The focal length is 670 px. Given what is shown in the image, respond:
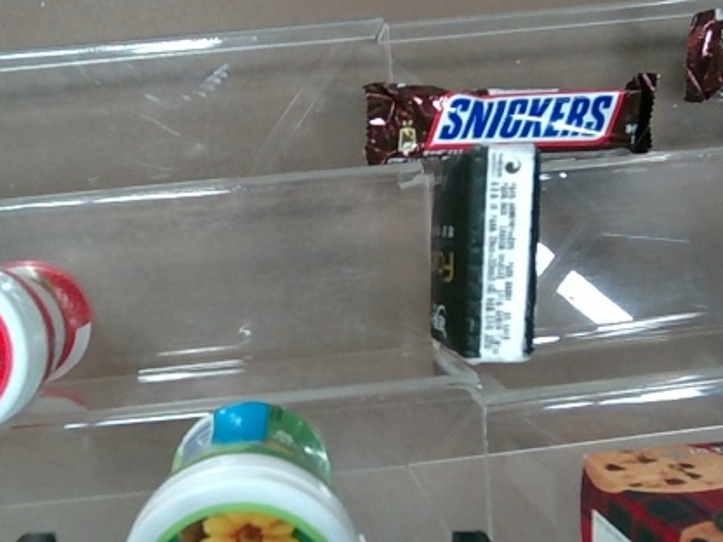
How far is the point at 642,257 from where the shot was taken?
37.4cm

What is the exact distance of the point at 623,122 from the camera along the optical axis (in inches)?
13.33

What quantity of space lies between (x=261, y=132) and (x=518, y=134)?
0.133m

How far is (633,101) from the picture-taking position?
33.9 cm

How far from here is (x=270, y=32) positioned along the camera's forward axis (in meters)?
0.362

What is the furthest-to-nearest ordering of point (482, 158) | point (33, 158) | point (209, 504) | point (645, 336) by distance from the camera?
1. point (645, 336)
2. point (33, 158)
3. point (482, 158)
4. point (209, 504)

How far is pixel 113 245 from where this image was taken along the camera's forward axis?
351mm

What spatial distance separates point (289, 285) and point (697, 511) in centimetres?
22.9

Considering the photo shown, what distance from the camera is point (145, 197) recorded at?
1.149ft

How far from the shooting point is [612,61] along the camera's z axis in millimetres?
389

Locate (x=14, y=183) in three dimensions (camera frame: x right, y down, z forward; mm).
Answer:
(-185, -47, 345)

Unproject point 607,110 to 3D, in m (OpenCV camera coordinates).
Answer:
(0.117, -0.077, 0.336)

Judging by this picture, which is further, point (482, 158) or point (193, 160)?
point (193, 160)

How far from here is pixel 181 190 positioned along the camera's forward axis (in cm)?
35.7

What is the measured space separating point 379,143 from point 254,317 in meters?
0.113

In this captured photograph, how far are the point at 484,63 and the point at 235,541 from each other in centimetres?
31.1

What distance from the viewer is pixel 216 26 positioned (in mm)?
358

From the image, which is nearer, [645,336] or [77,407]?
[77,407]

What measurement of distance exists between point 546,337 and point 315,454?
0.208 m

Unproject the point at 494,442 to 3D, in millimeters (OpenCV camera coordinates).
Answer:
(47, 62, 243)

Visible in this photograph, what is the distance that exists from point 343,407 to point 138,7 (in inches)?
9.85

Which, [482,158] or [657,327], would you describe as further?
[657,327]

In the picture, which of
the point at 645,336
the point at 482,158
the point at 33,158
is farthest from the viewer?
the point at 645,336
